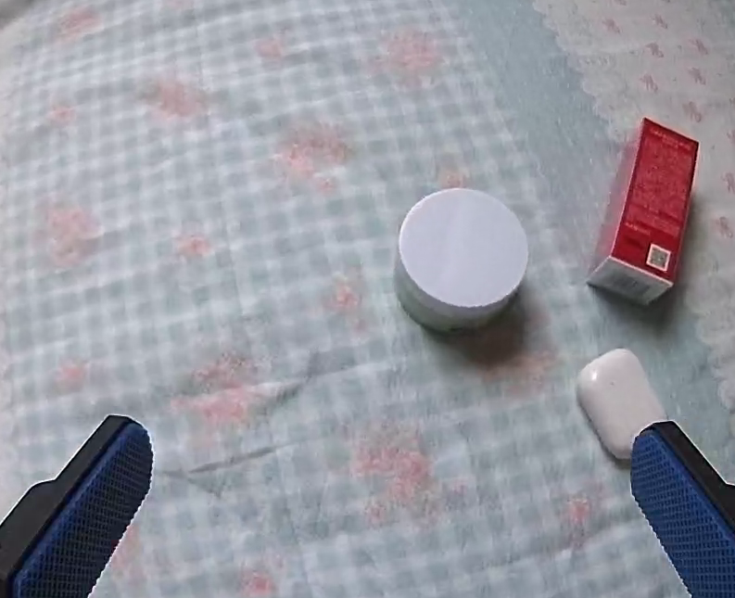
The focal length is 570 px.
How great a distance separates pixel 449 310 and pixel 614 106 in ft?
0.681

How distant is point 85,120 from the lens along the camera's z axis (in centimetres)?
37.3

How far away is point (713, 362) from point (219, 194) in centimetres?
32.6

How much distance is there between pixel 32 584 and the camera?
0.069 metres

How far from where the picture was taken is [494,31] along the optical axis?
385mm

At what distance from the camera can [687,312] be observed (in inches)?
12.40

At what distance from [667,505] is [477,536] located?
20.4 centimetres

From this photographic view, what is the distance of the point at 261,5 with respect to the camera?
0.402 meters

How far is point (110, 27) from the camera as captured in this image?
404mm

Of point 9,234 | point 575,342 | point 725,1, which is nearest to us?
point 575,342

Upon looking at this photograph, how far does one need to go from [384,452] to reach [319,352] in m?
0.065

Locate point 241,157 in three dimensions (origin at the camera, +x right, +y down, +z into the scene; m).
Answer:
(-0.082, -0.091, 0.357)

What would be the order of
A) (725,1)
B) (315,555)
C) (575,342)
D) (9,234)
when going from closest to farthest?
(315,555) → (575,342) → (9,234) → (725,1)

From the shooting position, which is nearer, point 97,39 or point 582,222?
point 582,222

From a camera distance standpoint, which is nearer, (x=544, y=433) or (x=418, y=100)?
(x=544, y=433)

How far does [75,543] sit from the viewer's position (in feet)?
0.274

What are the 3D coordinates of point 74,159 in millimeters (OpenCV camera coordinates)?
(-211, -97, 363)

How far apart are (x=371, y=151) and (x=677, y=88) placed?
0.240m

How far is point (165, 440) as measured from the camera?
30.0 cm

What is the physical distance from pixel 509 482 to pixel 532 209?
0.537 feet

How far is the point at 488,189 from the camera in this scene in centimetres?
34.3

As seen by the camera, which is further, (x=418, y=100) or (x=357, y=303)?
(x=418, y=100)

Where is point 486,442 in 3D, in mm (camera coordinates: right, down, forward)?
(63, 77, 296)
